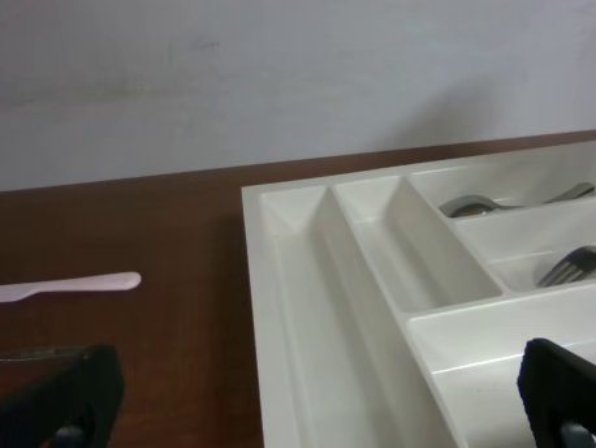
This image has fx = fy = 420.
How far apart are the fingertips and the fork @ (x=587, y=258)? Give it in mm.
370

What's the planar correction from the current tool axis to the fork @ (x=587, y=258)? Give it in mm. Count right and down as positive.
(238, 130)

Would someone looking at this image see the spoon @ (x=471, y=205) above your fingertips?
yes

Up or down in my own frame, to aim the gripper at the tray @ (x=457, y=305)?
down

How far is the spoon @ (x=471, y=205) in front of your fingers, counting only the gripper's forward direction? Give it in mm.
351

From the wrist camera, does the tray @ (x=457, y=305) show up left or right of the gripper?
right

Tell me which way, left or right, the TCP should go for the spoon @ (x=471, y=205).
right

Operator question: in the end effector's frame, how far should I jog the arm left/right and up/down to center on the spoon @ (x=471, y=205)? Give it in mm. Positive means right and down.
(162, 123)

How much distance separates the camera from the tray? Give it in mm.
277

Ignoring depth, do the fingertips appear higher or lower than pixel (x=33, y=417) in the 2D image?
higher

